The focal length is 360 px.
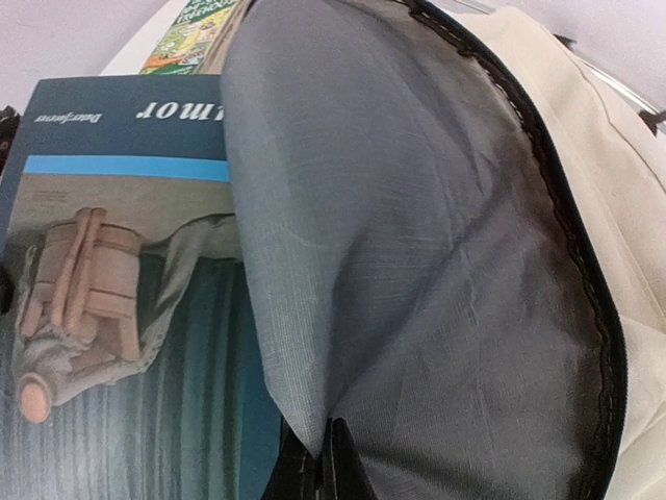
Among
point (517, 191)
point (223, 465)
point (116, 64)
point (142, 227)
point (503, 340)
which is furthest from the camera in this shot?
point (116, 64)

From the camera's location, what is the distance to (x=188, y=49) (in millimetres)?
360

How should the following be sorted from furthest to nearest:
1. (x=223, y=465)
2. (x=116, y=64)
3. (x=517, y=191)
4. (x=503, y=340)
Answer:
(x=116, y=64) > (x=517, y=191) > (x=503, y=340) > (x=223, y=465)

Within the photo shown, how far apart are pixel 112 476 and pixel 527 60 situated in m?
0.431

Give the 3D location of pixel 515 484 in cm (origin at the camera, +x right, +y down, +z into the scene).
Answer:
(10.7, 13.2, 15.3)

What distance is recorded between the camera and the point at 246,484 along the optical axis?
0.420ft

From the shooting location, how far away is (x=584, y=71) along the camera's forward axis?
0.247 m

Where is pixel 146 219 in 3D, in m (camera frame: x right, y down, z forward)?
(-0.086, -0.015, 0.157)

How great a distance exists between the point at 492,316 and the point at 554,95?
0.223 metres

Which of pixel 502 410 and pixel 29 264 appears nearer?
pixel 29 264

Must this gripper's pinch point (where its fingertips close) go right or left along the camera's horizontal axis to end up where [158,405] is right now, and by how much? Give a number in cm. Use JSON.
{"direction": "left", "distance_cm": 7.7}

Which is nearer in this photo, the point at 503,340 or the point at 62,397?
the point at 62,397

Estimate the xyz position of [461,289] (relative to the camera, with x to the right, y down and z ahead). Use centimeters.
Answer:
(7.8, 2.2, 19.5)

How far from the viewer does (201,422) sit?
13.7 centimetres

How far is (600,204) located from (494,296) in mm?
137

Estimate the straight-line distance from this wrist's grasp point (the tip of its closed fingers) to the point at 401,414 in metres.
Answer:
0.083

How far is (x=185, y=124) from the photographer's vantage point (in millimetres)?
166

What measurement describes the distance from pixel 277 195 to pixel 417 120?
11.6 centimetres

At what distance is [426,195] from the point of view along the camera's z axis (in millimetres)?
202

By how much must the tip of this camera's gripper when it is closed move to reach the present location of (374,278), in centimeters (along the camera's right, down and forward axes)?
(2.2, -3.7, 8.3)

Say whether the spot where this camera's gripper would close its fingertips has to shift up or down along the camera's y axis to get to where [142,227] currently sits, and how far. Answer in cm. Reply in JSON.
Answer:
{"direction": "up", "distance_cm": 6.2}

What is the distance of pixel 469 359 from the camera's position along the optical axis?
0.597 feet

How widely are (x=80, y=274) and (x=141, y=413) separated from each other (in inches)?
2.85

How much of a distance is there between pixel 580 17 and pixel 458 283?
301 mm

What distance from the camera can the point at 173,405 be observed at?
139 mm

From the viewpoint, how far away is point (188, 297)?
6.02 inches
